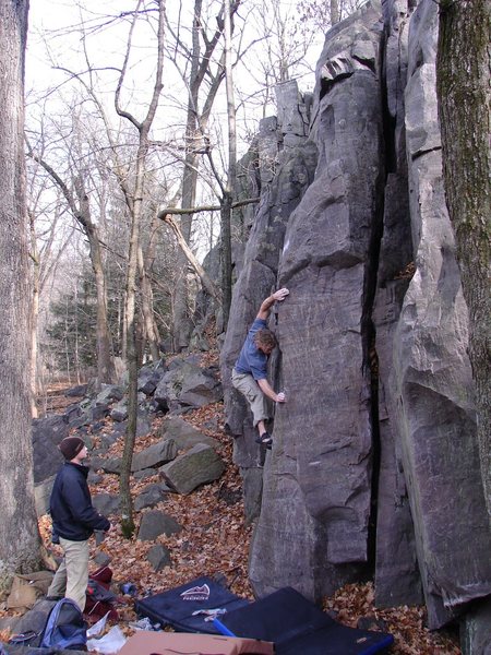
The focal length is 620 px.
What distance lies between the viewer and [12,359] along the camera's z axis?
329 inches

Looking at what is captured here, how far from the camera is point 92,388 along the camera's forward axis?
74.9 feet

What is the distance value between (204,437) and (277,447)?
4.40 m

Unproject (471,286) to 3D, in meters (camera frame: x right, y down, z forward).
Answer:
(1.35, -0.24, 3.71)

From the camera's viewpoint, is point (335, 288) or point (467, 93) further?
point (335, 288)

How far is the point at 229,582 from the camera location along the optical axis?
832 centimetres

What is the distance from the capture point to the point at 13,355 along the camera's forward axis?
8367 millimetres

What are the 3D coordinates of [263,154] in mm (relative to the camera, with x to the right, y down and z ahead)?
(398, -3821, 13719)

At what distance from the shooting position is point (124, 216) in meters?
26.7

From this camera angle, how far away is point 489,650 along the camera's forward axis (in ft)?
16.5

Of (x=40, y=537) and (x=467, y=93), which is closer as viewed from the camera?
(x=467, y=93)

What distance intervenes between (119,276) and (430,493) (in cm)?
2840

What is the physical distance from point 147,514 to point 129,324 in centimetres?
310

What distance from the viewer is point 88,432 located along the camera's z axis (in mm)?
15852

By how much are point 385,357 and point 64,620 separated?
4554 millimetres

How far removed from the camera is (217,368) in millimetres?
15977

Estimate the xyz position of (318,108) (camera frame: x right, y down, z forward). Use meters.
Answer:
(1.15, -3.46, 9.81)

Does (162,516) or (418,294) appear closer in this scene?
(418,294)

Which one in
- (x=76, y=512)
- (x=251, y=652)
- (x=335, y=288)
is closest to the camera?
(x=251, y=652)

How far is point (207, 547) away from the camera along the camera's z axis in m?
9.33

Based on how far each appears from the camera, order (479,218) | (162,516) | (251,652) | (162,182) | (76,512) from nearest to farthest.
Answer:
(479,218) < (251,652) < (76,512) < (162,516) < (162,182)

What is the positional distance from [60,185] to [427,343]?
57.0 ft

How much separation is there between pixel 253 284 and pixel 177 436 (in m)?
4.31
